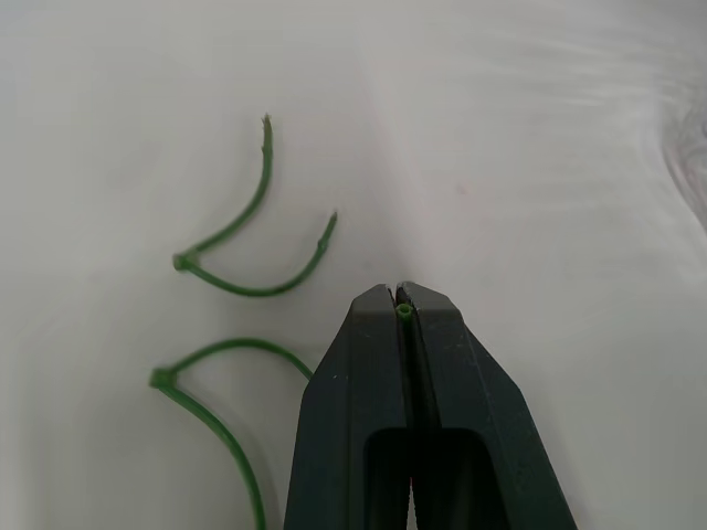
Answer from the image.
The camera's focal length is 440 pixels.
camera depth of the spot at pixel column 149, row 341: 0.10 metres.
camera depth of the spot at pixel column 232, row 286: 0.10 metres.
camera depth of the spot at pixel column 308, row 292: 0.11 metres.
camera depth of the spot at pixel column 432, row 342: 0.07 metres.
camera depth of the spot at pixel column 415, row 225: 0.13 metres.
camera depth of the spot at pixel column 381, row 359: 0.06 metres.
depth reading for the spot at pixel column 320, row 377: 0.06 metres.
